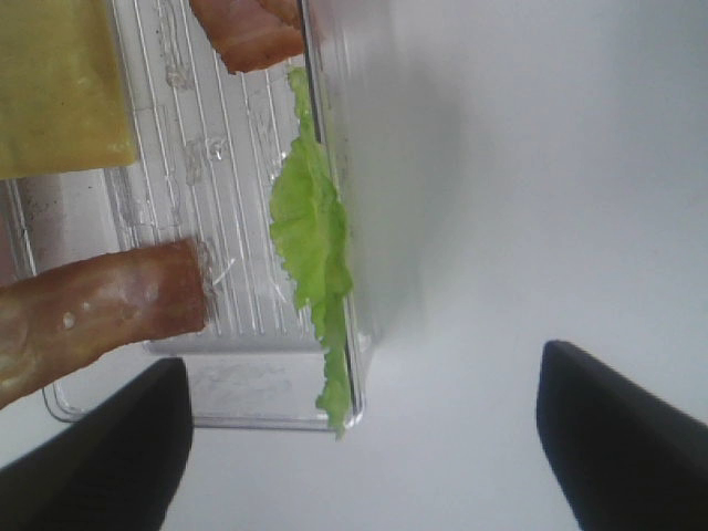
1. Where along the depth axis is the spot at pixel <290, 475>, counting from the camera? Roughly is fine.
Approx. 0.25 m
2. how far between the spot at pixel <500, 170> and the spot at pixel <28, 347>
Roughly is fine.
Approx. 0.18 m
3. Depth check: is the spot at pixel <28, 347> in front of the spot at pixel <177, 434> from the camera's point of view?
No
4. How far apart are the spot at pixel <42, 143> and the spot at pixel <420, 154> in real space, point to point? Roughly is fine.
Approx. 0.15 m
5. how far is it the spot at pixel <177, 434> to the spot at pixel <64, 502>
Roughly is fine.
Approx. 0.04 m
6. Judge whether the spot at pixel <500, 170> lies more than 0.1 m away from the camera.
Yes
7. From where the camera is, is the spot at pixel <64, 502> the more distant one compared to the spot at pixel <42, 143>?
No
